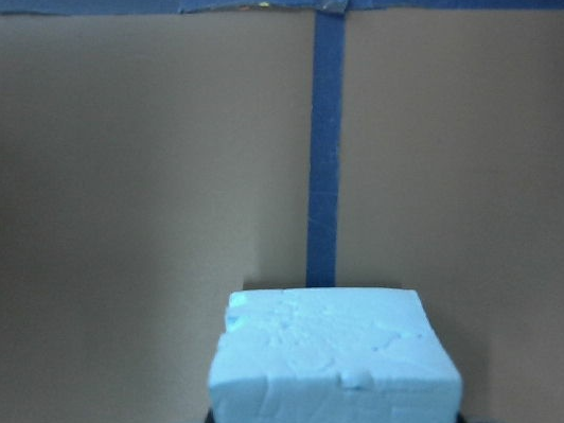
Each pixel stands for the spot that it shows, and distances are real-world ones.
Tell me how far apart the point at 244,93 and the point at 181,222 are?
4.9cm

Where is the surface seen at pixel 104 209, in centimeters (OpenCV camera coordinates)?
(-6.2, -0.1, 17.5)

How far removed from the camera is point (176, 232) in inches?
6.79

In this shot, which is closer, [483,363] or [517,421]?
[517,421]

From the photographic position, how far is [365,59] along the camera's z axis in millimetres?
160

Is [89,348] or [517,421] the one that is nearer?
[517,421]

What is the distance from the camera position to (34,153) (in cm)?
17.5

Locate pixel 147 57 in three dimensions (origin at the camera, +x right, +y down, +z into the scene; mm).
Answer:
(-45, -52, 168)

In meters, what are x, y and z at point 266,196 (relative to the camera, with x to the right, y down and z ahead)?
(-0.005, -0.005, 0.168)

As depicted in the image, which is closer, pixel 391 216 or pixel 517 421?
pixel 517 421

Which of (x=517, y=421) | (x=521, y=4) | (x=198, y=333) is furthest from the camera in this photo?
(x=198, y=333)

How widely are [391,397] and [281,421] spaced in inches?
1.02

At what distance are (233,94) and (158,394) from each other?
110 millimetres

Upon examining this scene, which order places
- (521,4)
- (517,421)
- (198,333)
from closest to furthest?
(517,421) < (521,4) < (198,333)

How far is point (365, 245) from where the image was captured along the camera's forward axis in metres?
0.17

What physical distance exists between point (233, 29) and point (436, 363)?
0.12 meters

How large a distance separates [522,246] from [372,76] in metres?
0.07

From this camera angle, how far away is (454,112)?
0.521 ft

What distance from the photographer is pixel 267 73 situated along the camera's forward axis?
16.4 centimetres

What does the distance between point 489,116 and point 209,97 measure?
0.09 meters

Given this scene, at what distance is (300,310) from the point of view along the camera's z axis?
14.2 centimetres

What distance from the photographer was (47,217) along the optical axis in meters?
0.18

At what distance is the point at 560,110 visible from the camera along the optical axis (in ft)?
0.51
